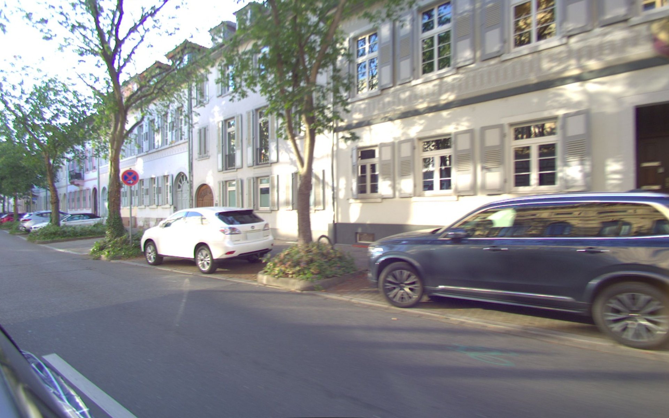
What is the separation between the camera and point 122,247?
12.8 m

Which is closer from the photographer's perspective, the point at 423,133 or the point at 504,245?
the point at 504,245

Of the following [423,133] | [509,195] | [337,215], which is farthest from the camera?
[337,215]

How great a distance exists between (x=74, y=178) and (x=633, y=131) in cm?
4552

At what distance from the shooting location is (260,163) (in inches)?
659

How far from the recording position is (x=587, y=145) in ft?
25.0

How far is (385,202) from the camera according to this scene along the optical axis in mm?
11419

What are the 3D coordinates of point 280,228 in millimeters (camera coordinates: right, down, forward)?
(-2107, 874, 14970)

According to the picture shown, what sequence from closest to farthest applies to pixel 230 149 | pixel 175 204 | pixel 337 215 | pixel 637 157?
pixel 637 157
pixel 337 215
pixel 230 149
pixel 175 204

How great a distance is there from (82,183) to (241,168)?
30.4 meters

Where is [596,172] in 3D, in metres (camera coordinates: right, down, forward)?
(5.87, -0.76, 7.65)

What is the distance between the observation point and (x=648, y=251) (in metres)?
3.81

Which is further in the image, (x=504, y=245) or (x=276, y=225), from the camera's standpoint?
(x=276, y=225)

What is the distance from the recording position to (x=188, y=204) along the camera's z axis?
21.5 metres

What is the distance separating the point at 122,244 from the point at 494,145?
41.8ft

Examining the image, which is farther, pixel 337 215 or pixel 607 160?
pixel 337 215

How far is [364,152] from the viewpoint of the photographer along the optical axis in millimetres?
12271

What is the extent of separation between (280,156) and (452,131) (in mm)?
7689

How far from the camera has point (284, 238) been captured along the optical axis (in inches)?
583

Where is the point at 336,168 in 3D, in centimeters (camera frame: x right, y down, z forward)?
(26, -140, 1280)

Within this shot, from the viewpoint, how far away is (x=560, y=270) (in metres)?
4.31

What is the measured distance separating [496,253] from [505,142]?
521 cm

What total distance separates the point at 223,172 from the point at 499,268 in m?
15.9
